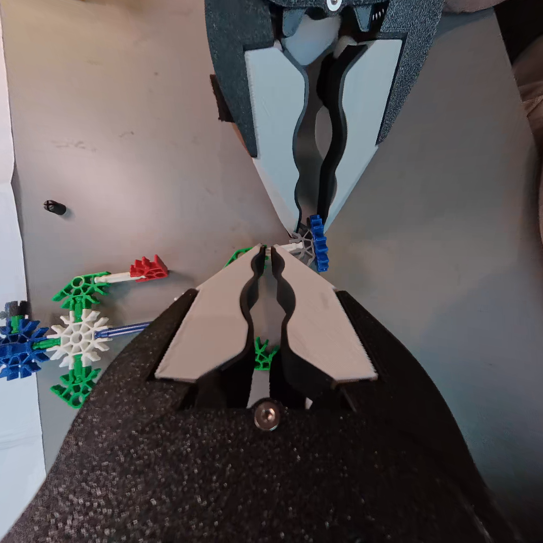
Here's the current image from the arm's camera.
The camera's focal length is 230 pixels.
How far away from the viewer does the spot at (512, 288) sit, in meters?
about 0.169 meters

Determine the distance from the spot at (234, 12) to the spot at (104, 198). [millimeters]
about 156 millimeters

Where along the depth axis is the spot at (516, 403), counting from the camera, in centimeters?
about 16.2 centimeters

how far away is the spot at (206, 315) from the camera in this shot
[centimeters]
about 8.4 centimeters

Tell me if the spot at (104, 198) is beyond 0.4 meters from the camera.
nope

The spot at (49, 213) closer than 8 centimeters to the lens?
nope

